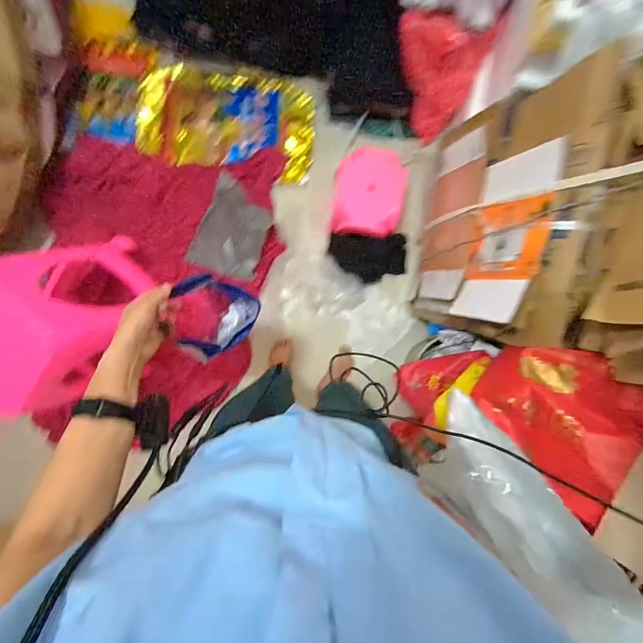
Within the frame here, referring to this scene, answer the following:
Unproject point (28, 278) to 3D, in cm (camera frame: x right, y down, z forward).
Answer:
(-85.5, -12.4, 95.0)

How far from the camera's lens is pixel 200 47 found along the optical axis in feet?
3.832

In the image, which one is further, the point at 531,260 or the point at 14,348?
the point at 14,348

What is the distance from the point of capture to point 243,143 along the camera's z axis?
1240 millimetres

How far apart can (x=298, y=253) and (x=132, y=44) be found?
37.84 inches

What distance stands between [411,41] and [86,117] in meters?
1.123

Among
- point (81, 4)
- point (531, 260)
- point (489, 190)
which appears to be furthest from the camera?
point (81, 4)

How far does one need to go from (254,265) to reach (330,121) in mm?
641

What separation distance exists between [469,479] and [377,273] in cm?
75.5

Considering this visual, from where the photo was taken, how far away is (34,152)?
3.337 ft

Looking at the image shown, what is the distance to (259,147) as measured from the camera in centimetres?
124.3

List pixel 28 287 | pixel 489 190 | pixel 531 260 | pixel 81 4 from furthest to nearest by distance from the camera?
1. pixel 81 4
2. pixel 28 287
3. pixel 489 190
4. pixel 531 260

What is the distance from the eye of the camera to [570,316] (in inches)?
26.48

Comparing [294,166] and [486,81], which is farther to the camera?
[294,166]

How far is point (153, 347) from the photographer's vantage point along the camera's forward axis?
480mm

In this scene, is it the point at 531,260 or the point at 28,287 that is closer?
the point at 531,260

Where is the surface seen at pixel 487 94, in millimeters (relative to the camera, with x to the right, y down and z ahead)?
(519, -711, 1017)

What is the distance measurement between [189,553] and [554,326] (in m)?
0.780

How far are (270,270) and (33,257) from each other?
70.8 centimetres

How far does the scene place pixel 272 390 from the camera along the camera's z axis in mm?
752

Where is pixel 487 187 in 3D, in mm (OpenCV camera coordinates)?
(445, -359, 870)

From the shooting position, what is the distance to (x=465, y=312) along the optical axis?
0.853 meters

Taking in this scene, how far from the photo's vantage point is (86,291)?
1.105 meters
